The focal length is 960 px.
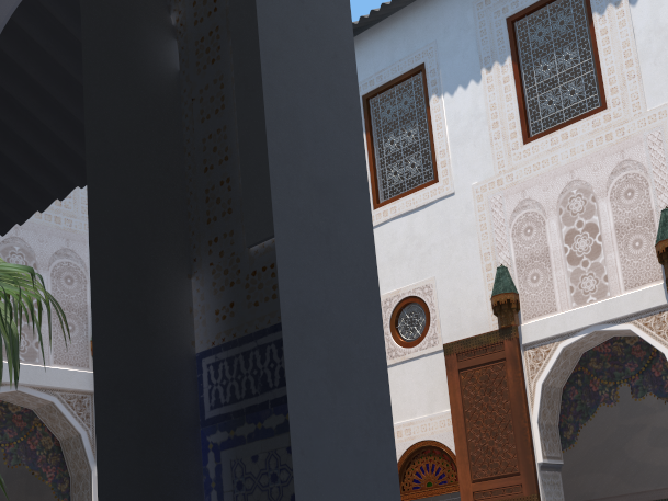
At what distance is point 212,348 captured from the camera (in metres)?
1.21

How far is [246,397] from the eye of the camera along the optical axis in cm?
115

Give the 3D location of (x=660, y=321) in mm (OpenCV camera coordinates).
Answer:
(1968, 421, 5669)

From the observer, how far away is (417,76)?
7658mm

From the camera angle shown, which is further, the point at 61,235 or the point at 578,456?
the point at 578,456

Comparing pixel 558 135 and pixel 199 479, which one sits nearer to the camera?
pixel 199 479

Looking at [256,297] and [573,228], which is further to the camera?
[573,228]

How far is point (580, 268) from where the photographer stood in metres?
6.14

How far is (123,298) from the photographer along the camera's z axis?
1.18 m

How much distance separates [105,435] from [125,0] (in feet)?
1.94

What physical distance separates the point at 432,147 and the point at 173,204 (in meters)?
6.08

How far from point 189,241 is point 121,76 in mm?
223

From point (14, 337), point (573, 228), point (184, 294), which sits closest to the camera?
point (184, 294)

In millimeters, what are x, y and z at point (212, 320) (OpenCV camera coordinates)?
(-152, 89, 1217)

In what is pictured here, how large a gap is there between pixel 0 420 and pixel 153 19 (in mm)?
5461

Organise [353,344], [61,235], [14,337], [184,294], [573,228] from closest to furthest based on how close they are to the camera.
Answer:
[353,344]
[184,294]
[14,337]
[573,228]
[61,235]

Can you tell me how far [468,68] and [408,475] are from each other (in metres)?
2.98

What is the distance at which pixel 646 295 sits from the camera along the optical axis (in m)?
5.76

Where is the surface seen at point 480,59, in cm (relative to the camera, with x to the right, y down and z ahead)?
(106, -136, 708)

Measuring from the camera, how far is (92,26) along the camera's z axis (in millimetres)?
1280

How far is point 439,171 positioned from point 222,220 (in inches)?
236

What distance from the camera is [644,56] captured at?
6.16 meters

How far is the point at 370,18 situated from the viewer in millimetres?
7936
